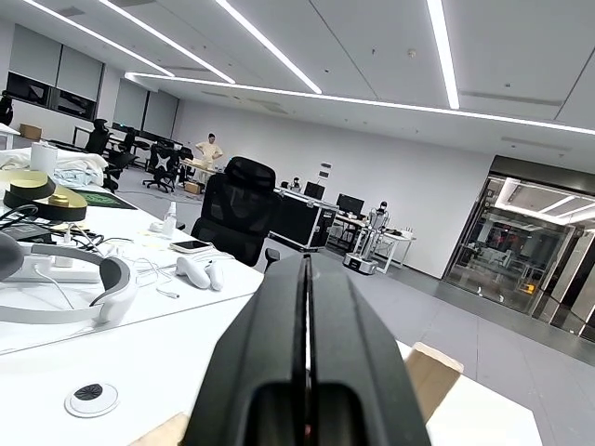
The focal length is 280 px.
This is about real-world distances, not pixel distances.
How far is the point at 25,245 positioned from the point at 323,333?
673 millimetres

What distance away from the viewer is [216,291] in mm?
736

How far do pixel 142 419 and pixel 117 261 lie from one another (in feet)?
1.054

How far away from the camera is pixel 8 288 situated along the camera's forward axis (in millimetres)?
499

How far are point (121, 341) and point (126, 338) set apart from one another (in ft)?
0.037

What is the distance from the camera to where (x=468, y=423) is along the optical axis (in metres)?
0.526

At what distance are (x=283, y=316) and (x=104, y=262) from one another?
62.0cm

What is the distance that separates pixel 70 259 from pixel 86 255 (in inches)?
2.13

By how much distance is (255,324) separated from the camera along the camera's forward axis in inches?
2.68

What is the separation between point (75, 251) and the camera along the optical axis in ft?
1.826

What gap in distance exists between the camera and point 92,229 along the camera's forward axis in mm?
892

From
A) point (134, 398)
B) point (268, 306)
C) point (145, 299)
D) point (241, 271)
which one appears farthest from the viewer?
point (241, 271)

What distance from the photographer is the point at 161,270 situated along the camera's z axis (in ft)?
2.488

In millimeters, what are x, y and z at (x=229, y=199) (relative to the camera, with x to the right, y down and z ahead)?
(-477, -285, 1797)

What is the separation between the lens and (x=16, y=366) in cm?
35.5

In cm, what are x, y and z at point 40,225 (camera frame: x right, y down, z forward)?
(-76.0, -5.4, 81.0)

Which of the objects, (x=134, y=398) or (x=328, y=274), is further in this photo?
(x=134, y=398)

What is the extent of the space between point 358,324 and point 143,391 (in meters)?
0.431

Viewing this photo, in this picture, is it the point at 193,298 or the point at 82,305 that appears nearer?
the point at 82,305

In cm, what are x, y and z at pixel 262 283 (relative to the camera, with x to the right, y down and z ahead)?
(-1.2, 1.2, 8.2)

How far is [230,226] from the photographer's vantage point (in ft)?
5.926

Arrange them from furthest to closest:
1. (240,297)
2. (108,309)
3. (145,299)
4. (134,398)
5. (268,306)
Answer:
(240,297) > (145,299) > (108,309) > (134,398) > (268,306)

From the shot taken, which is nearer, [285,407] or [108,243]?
[285,407]
